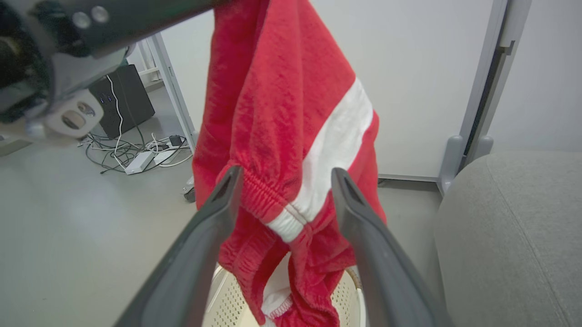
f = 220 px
farther from camera: the black box at pixel (123, 97) or the garment at pixel (273, 113)?
Answer:
the black box
how much deeper in the frame is the basket at pixel (227, 309) than the surface at (231, 178)
Answer:
15.4 inches
How far off is the garment at pixel (273, 113) from the black box at pixel (123, 97)?
Answer:
83.9 inches
Which is nearer to the camera, would you say: the surface at (420, 165) or the surface at (461, 180)?
Answer:
the surface at (461, 180)
Find the distance between the surface at (461, 180) and the basket at pixel (227, 309).
Answer:
22.5 inches
The surface at (258, 94) and the surface at (534, 229): which of them is farther from the lens?
Answer:
the surface at (534, 229)
